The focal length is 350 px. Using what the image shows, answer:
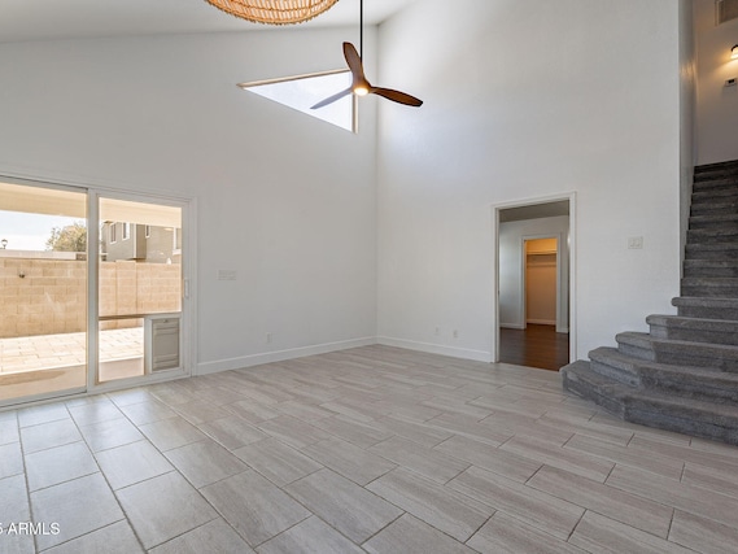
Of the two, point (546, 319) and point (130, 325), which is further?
point (546, 319)

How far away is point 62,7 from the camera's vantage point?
2862mm

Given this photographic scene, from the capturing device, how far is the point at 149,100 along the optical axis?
3.95 m

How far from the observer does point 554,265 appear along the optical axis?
28.3 ft

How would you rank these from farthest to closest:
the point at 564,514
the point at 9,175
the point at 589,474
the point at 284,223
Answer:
the point at 284,223, the point at 9,175, the point at 589,474, the point at 564,514

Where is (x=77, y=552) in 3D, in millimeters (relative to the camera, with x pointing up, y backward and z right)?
(-1147, -1517, -1214)

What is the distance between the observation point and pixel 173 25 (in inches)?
152

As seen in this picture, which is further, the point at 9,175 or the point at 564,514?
the point at 9,175

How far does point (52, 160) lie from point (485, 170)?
192 inches

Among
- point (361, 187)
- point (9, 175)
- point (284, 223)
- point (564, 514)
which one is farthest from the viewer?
point (361, 187)

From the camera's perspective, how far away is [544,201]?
14.5ft

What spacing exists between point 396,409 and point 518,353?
120 inches

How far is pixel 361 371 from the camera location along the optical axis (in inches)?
172

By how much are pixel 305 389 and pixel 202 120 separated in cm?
342

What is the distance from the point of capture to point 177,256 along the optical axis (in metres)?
4.23

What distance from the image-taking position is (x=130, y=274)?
3971mm

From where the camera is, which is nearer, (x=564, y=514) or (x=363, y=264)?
(x=564, y=514)

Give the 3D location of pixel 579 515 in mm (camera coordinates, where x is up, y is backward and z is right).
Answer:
(-1135, -1641, 1003)

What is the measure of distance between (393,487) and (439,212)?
4.26 meters

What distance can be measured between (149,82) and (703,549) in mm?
5609

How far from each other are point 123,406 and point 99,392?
62 centimetres

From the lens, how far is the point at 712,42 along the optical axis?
6.32m

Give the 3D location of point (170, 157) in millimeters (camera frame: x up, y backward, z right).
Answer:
(1363, -4102, -2252)
